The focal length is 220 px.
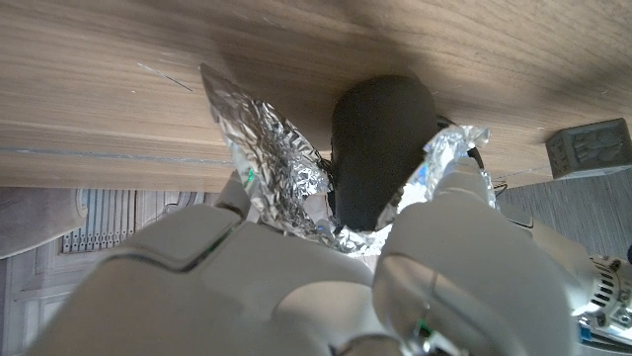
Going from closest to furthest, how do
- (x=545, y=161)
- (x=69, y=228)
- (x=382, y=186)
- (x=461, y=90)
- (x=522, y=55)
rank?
(x=382, y=186) < (x=522, y=55) < (x=461, y=90) < (x=545, y=161) < (x=69, y=228)

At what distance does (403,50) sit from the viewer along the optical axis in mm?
150

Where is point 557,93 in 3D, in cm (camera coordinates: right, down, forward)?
(22.2, -8.0, 20.6)

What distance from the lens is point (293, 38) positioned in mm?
137

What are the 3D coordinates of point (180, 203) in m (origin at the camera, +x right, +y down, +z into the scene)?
(-0.360, 0.041, 0.566)

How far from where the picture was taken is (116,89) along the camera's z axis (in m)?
0.176

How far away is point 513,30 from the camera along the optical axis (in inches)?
5.43

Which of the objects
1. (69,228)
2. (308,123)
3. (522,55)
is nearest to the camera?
(522,55)

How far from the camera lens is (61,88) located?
0.568ft

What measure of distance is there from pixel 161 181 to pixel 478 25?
0.536 m

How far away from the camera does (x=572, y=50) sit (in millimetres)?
157

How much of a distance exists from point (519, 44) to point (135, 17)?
23.8 cm

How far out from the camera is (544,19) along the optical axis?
0.430 feet

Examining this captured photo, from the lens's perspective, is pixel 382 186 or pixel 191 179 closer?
pixel 382 186

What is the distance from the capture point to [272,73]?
166 millimetres

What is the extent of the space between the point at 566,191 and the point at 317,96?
6.121ft

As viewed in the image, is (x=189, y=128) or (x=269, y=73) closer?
(x=269, y=73)

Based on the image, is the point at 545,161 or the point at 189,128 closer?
the point at 189,128

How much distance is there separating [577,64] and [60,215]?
0.842 metres

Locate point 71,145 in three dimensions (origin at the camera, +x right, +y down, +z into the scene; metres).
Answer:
(-0.309, -0.046, 0.273)

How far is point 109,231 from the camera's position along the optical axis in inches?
20.11

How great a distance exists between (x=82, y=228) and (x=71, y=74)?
1.696 feet
